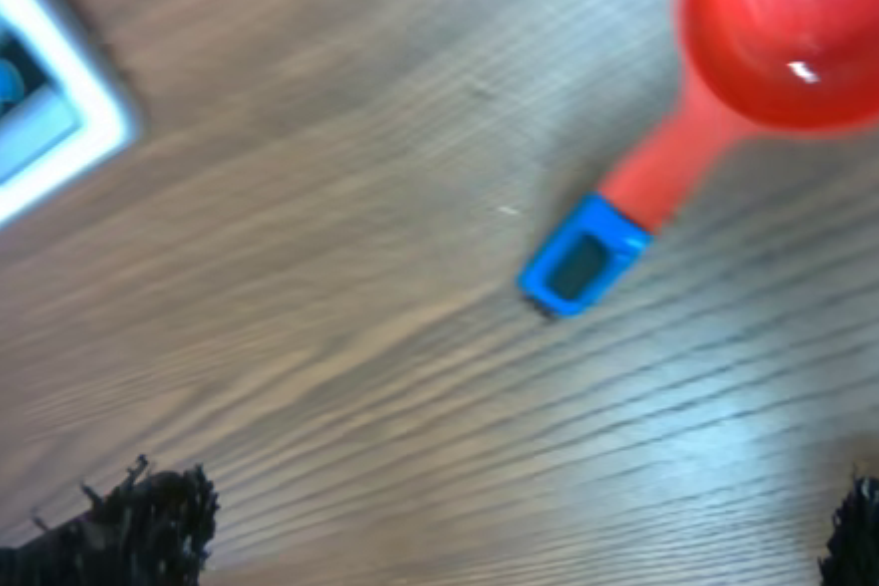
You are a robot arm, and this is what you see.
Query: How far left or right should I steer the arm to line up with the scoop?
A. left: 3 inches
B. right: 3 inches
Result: B
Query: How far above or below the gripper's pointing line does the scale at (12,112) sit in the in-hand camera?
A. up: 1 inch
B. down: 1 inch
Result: A
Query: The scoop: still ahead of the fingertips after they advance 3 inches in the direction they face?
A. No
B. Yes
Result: B
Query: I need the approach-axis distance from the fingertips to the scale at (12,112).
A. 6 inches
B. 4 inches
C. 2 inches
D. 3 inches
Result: A
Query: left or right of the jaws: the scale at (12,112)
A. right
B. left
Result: B
